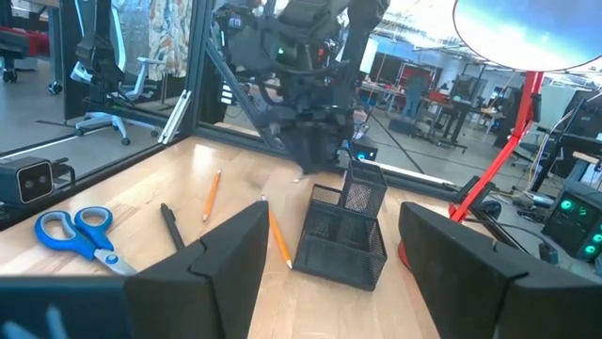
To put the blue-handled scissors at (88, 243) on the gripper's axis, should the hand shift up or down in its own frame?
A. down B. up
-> A
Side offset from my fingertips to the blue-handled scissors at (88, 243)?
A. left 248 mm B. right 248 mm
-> A
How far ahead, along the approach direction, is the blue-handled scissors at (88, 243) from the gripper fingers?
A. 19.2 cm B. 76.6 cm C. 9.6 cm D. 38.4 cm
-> A
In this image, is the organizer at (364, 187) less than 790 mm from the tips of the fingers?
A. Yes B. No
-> A
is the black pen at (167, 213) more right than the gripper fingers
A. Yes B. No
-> B
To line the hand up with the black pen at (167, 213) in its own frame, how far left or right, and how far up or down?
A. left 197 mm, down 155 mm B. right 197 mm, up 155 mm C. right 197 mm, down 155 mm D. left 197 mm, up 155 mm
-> A
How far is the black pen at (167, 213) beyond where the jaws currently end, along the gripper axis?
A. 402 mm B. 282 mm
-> B
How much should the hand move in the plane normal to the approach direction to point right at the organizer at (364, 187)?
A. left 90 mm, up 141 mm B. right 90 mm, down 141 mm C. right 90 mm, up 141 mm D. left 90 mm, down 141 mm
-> B
